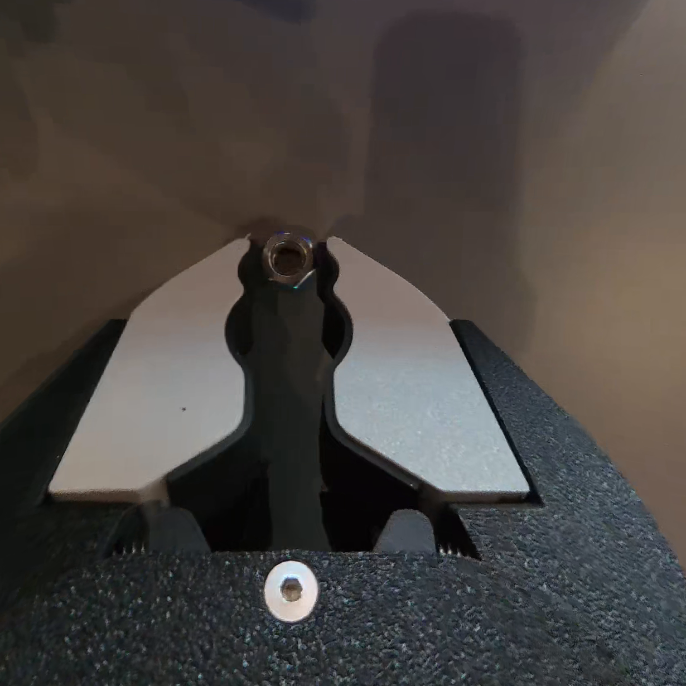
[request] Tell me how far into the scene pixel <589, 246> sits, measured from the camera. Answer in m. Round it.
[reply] 0.15 m
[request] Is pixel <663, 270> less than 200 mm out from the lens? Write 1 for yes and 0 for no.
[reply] 1
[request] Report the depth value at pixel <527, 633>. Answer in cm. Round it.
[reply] 5 cm
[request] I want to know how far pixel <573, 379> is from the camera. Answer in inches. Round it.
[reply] 6 in
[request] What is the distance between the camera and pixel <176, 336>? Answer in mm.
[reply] 86 mm
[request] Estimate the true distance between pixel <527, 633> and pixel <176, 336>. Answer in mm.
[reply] 69 mm
